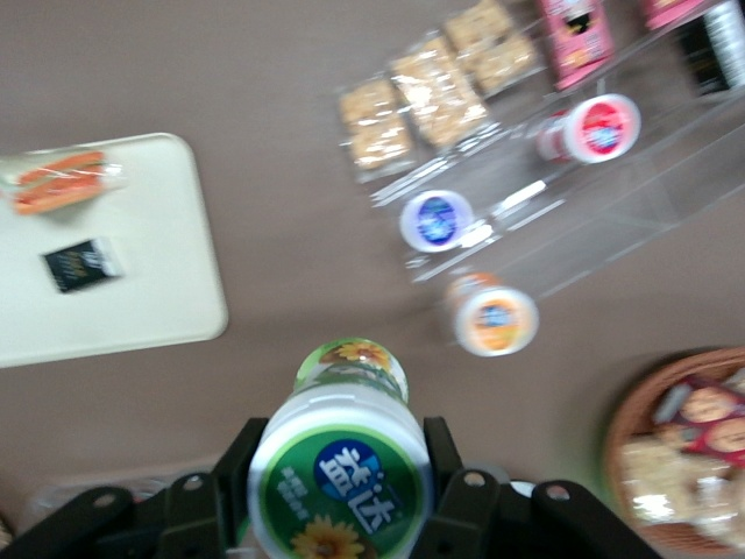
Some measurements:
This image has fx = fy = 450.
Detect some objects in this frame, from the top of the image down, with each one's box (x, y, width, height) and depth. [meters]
1. pink snack packet: [540, 0, 73, 90]; 0.460 m
2. packaged beige cracker: [444, 0, 96, 97]; 0.490 m
3. black snack packet: [674, 0, 71, 95]; 0.399 m
4. clear plastic organizer: [371, 29, 374, 269]; 0.567 m
5. packaged beige cracker: [392, 33, 99, 116]; 0.495 m
6. packaged beige cracker: [339, 76, 77, 107]; 0.494 m
7. red and white bottle: [535, 94, 106, 70]; 0.381 m
8. white tray: [0, 134, 227, 233]; 0.584 m
9. orange snack in wrapper: [12, 150, 93, 65]; 0.523 m
10. black snack packet: [43, 239, 78, 54]; 0.551 m
11. brown wicker basket: [604, 347, 141, 209]; 0.584 m
12. pink snack packet: [653, 375, 92, 93]; 0.557 m
13. packaged beige cracker: [620, 436, 78, 88]; 0.585 m
14. packaged beige cracker: [693, 476, 52, 74]; 0.576 m

